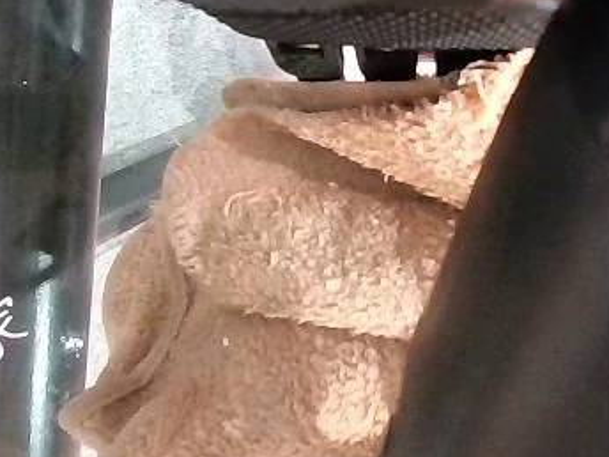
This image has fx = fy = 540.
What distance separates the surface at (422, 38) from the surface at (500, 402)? 2.0 inches
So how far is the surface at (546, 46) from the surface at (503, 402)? 1.7 inches
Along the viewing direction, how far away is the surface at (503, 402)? 2.6 inches
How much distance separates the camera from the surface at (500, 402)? 2.6 inches
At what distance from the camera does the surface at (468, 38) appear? 2.9 inches
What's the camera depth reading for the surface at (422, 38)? 3.0 inches
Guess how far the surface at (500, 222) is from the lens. 2.5 inches
